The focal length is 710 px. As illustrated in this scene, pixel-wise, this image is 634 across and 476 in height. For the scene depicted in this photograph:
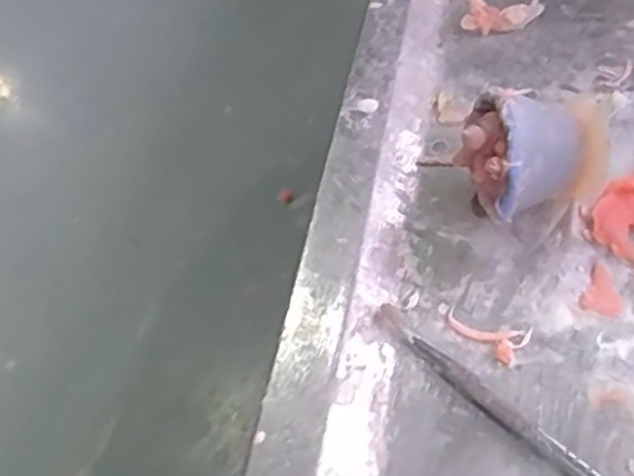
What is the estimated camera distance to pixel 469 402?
0.663ft

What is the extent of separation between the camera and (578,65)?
29.4 centimetres

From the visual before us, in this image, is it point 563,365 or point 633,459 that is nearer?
point 633,459

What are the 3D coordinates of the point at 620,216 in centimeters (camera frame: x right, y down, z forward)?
(10.5, -0.7, 23.5)

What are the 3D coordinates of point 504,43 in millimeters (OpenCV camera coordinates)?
(85, -88, 312)

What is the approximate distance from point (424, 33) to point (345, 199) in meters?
0.111

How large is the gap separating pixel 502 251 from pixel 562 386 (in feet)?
0.171

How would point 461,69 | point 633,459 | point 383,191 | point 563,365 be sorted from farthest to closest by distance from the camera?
point 461,69, point 383,191, point 563,365, point 633,459

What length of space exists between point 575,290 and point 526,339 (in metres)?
0.026

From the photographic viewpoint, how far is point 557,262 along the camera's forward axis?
230 millimetres

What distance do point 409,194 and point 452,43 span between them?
96mm

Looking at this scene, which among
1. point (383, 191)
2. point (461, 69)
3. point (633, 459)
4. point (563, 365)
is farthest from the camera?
point (461, 69)

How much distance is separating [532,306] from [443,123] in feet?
0.302

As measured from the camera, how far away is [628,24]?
31.0 cm

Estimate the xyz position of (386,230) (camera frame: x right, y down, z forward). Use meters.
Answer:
(0.024, -0.003, 0.245)

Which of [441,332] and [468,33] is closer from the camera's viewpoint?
[441,332]

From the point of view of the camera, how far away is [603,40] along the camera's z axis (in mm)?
305

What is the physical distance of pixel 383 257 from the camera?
9.39 inches

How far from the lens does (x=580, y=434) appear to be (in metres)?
0.193

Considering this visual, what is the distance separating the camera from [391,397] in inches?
8.17

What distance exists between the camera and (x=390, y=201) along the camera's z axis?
0.254m
